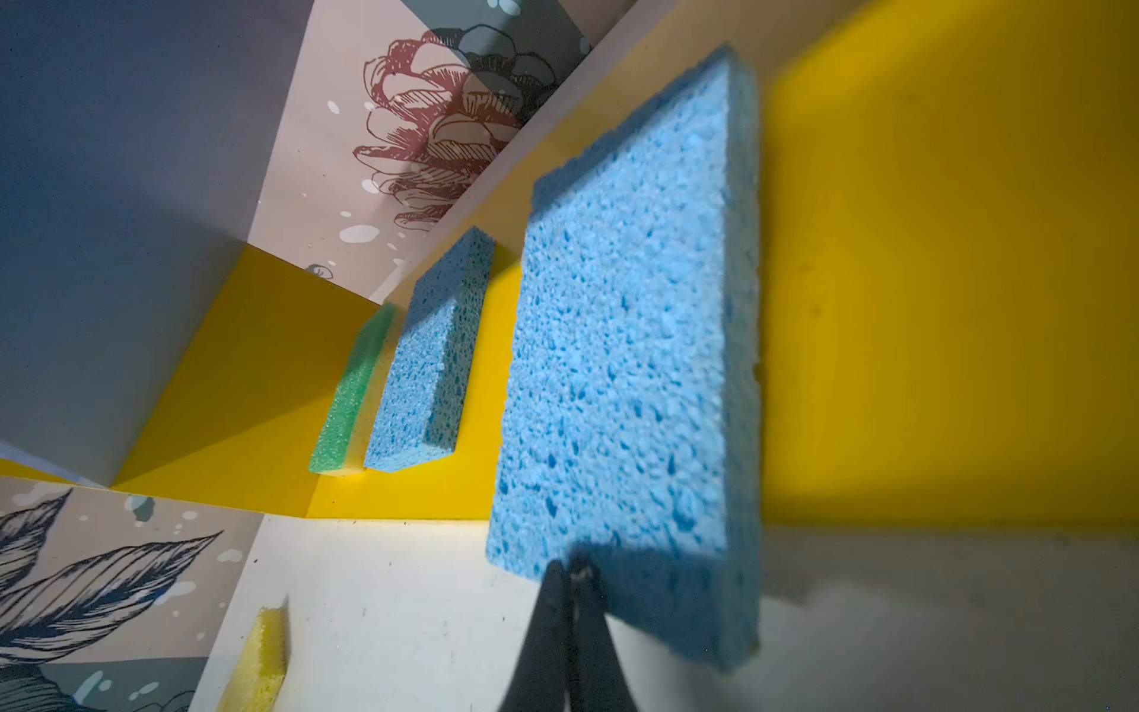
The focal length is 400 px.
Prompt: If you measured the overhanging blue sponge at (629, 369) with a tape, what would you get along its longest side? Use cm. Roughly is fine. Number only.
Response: 12

